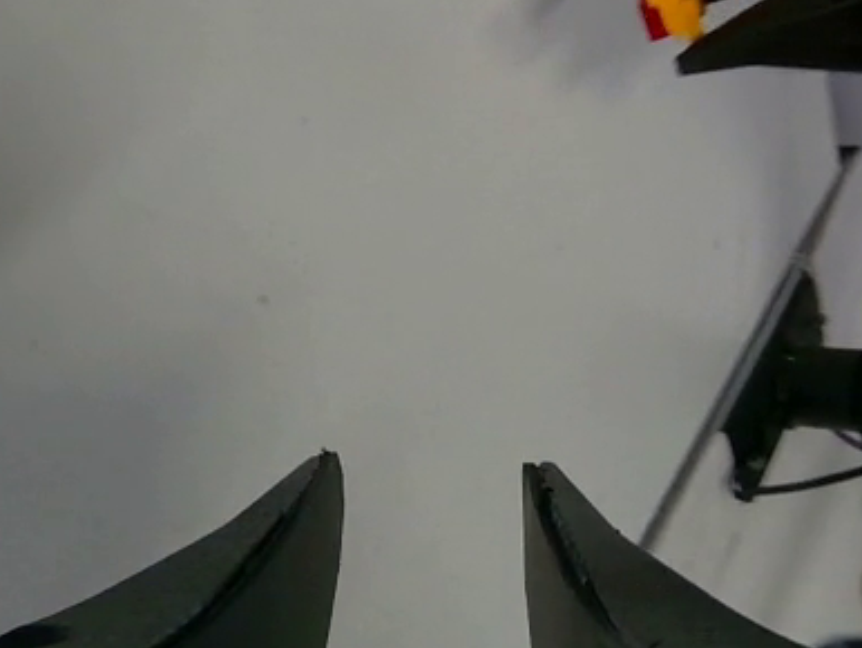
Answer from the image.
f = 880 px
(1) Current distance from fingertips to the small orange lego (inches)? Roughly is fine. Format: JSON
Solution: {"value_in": 9}
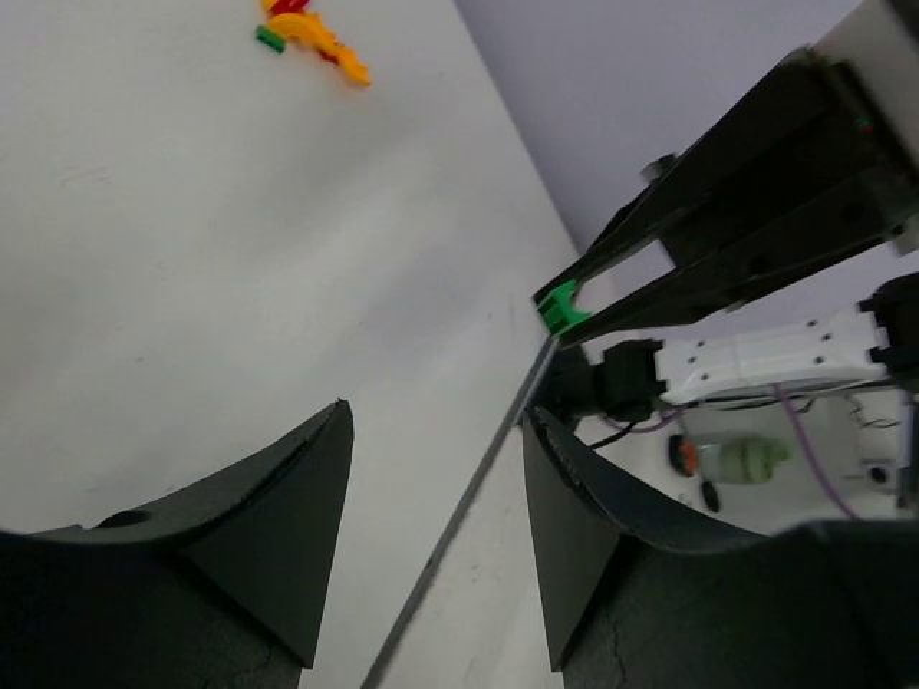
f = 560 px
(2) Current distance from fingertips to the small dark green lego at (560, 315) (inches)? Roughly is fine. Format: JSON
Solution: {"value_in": 4}
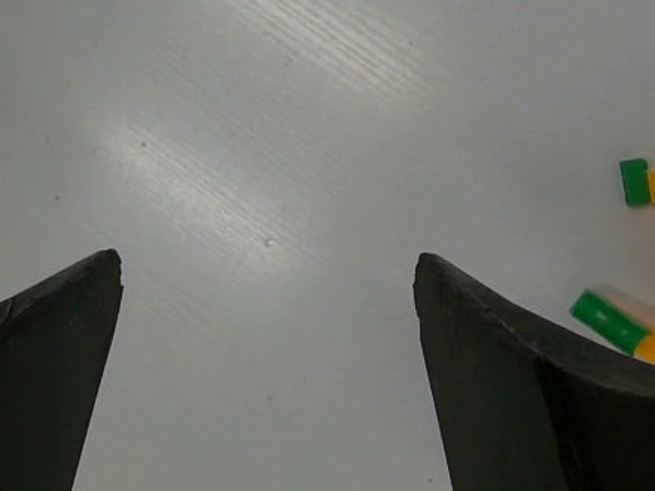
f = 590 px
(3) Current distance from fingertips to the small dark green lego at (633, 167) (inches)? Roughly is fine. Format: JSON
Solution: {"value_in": 9}
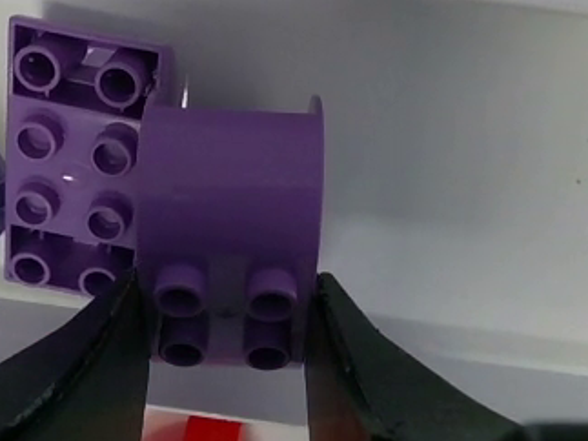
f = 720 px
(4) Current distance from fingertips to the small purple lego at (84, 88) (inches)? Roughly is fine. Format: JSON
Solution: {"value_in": 2}
